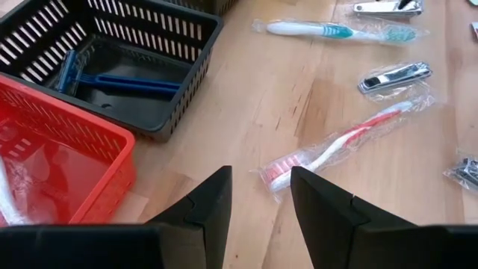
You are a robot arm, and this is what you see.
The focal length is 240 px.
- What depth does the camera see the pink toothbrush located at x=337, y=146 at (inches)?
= 8.2
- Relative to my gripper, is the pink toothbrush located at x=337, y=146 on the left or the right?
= right
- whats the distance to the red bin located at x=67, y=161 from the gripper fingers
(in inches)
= 6.4
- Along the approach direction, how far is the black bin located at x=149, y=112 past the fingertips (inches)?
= 4.2
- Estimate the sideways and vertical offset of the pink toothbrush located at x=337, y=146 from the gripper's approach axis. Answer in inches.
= right by 2.9, then down by 0.9
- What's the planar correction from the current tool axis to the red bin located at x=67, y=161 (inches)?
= left by 5.7, then down by 1.0
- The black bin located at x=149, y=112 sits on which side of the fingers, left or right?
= left
